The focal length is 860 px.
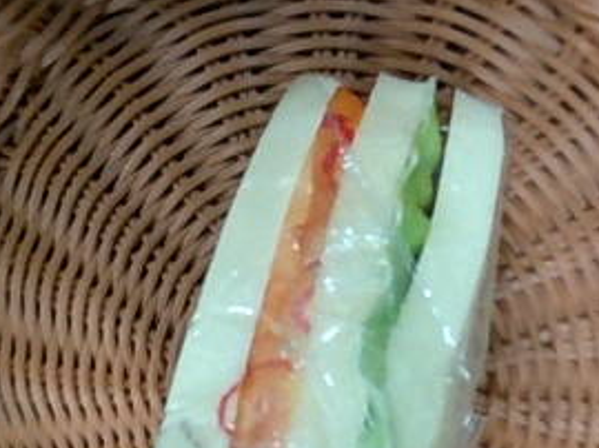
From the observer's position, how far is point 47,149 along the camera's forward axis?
23.7 cm

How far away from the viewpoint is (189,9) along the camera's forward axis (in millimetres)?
226

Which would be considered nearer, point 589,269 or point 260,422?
point 260,422

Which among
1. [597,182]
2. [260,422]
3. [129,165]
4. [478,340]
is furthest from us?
[129,165]

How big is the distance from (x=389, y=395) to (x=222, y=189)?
0.103m

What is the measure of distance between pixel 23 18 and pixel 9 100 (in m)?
0.024

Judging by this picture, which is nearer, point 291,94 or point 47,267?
point 291,94

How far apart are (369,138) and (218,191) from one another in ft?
0.251

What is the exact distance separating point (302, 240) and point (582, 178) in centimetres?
9.0

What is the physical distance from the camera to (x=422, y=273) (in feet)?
0.497

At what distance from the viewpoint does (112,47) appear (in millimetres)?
233

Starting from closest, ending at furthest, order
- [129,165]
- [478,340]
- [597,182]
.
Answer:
1. [478,340]
2. [597,182]
3. [129,165]

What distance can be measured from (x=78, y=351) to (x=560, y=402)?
130 mm

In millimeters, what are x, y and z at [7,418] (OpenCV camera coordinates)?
(-81, 55, 250)

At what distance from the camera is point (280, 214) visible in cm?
15.4

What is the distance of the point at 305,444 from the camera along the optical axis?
13.3 cm

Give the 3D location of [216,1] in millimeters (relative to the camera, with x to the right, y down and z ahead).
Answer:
(-20, -56, 224)

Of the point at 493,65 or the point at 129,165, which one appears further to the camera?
the point at 129,165

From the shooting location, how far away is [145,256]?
0.779 feet

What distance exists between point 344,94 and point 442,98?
0.024m

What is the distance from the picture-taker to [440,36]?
0.212 meters

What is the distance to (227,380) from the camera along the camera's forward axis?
5.51 inches

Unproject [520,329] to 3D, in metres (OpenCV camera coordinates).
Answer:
(0.057, 0.027, 0.217)
